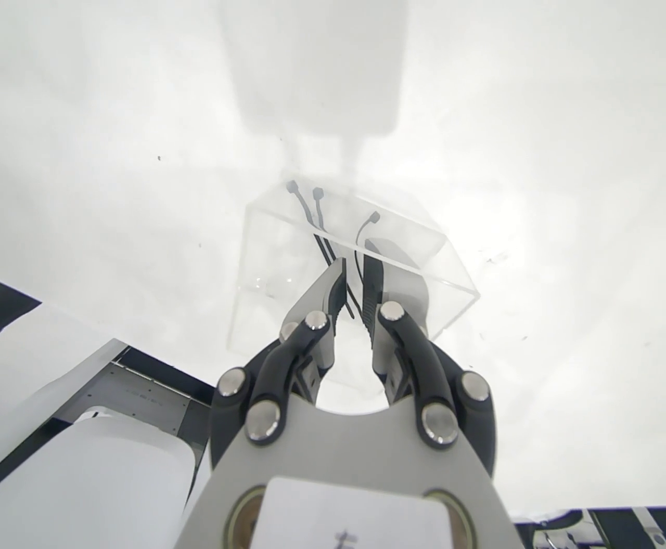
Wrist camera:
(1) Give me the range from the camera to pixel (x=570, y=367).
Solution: Approximately 6.8 inches
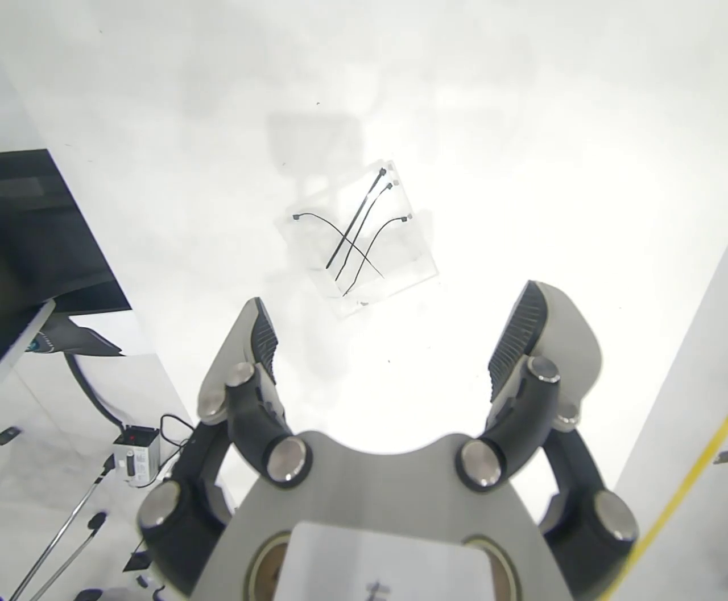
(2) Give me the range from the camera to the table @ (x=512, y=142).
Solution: Approximately 8.1 inches
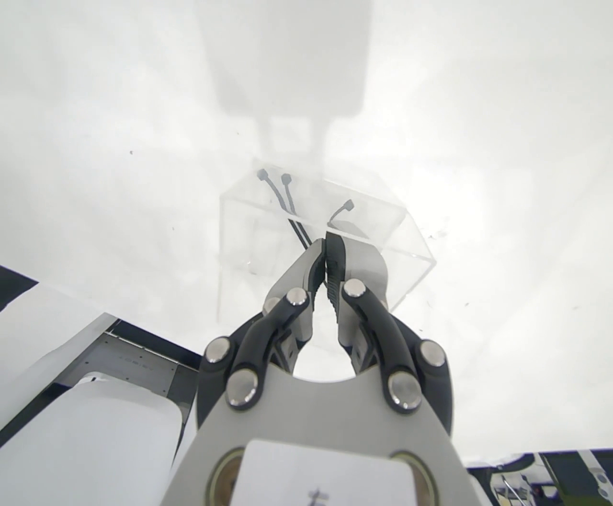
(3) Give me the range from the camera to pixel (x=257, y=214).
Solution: Approximately 5.3 inches
